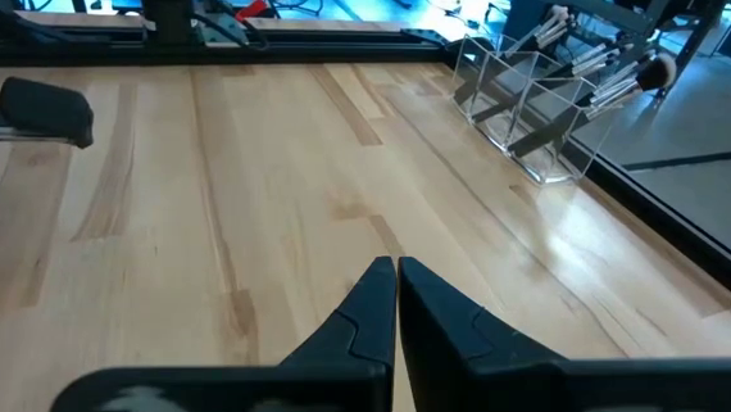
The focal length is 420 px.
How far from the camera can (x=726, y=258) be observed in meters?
0.31

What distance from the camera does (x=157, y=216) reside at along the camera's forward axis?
287 millimetres

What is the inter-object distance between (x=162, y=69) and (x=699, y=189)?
2.54m

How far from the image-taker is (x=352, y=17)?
3.38 m

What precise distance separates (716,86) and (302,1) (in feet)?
11.65

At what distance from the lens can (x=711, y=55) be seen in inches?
162.10

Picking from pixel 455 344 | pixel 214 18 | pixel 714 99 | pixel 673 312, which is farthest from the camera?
pixel 714 99

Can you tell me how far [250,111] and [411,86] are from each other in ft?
0.68

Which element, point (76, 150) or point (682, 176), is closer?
point (76, 150)

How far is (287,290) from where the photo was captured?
0.832 ft

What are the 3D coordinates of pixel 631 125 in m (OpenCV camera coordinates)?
(1.694, -0.514, 2.650)

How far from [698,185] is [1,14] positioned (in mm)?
2720

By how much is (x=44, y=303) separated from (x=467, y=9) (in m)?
4.20

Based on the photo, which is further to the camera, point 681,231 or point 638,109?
point 638,109

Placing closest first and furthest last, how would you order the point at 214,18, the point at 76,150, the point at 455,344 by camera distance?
the point at 455,344
the point at 76,150
the point at 214,18

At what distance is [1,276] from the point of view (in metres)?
0.23

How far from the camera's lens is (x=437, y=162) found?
15.45 inches

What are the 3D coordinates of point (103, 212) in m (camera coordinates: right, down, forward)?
(-0.179, 0.004, 0.283)

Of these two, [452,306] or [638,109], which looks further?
[638,109]

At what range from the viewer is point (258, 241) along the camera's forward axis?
282 mm

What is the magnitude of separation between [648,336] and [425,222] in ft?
0.53

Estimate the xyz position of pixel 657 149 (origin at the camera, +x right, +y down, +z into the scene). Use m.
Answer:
(1.693, -0.327, 2.413)

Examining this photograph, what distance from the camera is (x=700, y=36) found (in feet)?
9.25
